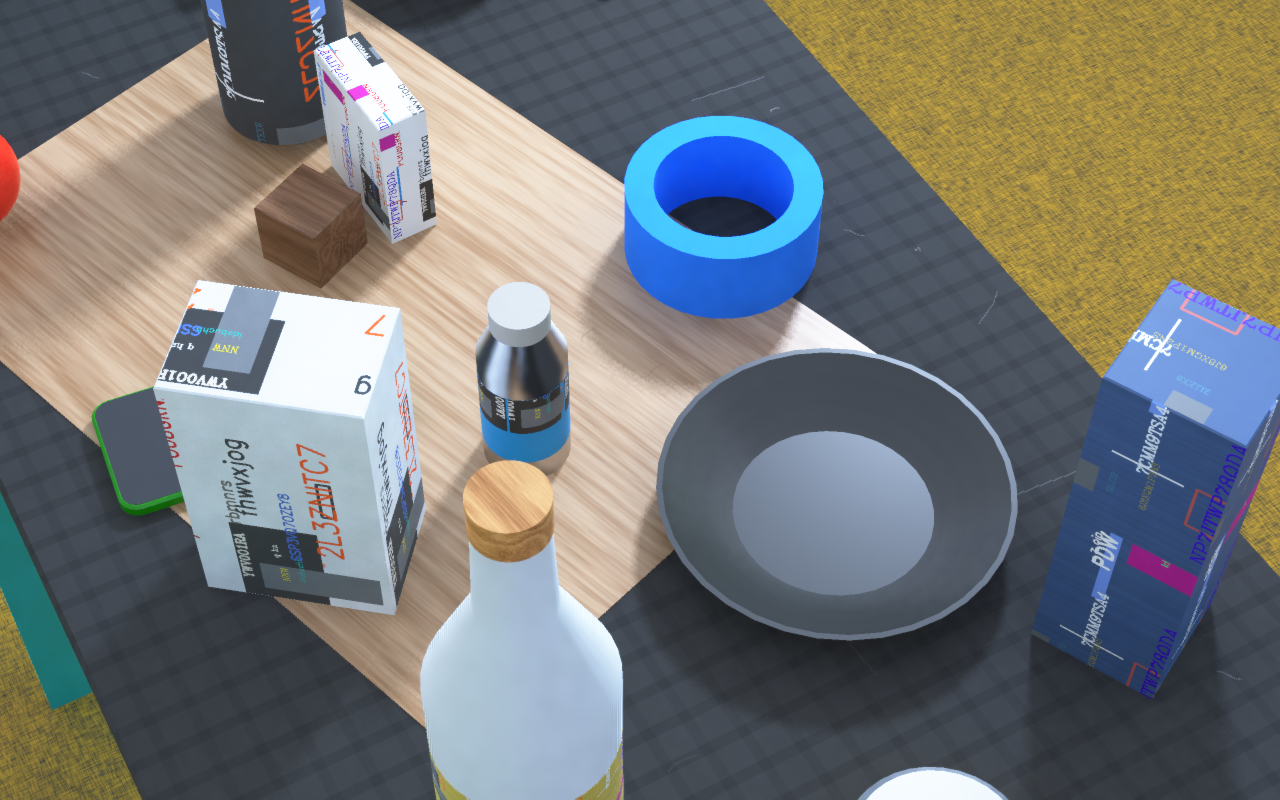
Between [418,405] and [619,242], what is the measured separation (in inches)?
6.17

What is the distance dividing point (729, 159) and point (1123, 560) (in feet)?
1.167

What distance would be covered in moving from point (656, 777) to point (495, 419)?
19.6cm

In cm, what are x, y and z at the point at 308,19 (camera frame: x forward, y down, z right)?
(116.0, -20.8, -18.1)

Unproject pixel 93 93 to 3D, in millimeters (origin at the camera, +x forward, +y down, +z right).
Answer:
(1258, -182, -324)

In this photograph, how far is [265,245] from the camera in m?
1.165

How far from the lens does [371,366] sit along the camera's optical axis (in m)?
0.926

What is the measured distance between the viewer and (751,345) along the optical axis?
1138 mm

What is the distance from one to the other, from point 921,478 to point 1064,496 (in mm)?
73

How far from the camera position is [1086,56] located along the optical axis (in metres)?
2.631

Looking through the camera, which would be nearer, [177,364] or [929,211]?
[177,364]

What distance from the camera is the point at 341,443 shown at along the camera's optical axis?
0.926 m

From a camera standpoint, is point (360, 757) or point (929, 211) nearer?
point (360, 757)

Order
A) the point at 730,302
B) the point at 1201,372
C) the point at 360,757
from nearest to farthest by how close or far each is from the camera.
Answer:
1. the point at 1201,372
2. the point at 360,757
3. the point at 730,302

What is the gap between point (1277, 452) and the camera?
7.377 ft

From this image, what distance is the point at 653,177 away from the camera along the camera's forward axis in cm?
114.9

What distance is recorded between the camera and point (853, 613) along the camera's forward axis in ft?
3.344
